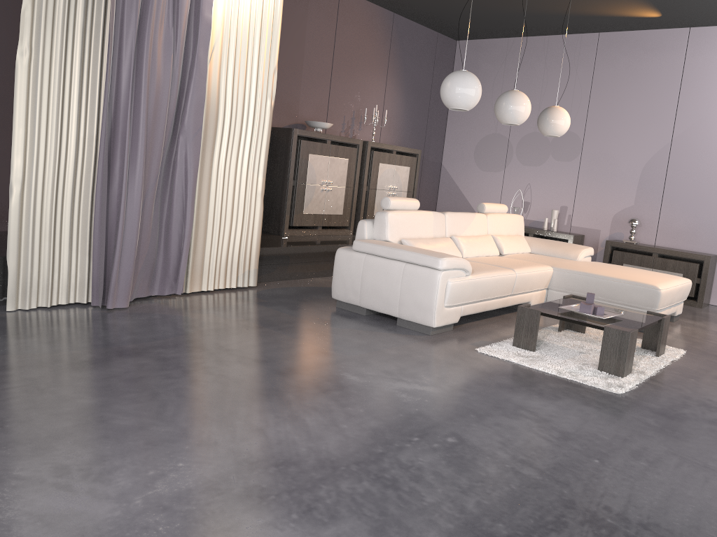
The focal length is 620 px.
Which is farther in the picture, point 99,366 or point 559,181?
point 559,181

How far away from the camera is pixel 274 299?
467 cm

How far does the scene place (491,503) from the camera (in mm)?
2025

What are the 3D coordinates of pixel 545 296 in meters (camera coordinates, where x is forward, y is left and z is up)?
(5.42, -1.64, -0.51)

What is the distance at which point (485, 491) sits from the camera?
2.10 metres

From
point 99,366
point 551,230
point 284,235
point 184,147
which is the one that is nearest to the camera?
point 99,366

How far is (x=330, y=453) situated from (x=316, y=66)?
5236 millimetres

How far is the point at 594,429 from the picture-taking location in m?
2.77

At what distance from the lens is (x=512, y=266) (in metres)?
4.98

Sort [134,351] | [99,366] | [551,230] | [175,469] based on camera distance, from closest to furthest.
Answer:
[175,469] < [99,366] < [134,351] < [551,230]

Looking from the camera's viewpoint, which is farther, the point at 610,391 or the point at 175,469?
the point at 610,391

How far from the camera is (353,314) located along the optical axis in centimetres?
448

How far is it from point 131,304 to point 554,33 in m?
6.20

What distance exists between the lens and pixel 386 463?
2.23 meters

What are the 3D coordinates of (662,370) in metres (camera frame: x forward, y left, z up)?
(3.89, -1.90, -0.83)

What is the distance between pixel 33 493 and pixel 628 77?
7349 mm

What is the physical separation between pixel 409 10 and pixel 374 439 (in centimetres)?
617

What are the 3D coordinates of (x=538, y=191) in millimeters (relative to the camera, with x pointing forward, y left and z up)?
(8006, -2328, 594)

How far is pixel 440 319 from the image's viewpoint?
410 centimetres

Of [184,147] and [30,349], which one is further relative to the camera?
[184,147]

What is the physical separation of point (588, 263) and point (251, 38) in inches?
141

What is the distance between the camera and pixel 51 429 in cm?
220

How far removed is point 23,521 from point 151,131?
8.90 feet
